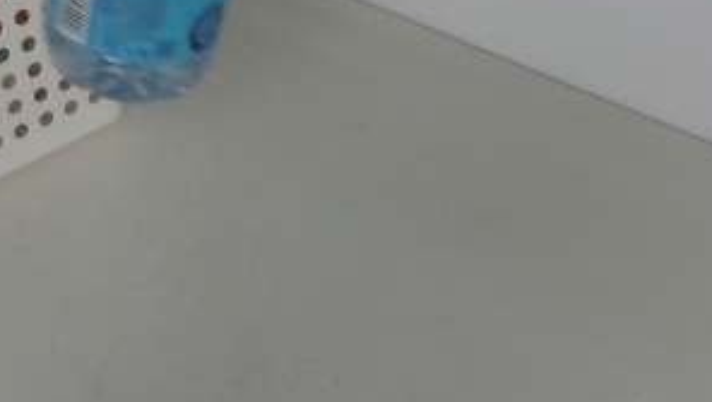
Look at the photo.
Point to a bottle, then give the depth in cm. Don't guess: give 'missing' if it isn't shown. (x=138, y=6), 36.8 centimeters
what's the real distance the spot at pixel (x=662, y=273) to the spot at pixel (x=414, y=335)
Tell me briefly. 13.4 centimeters or so.
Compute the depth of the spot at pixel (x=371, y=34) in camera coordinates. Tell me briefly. 74.9 centimeters or so.
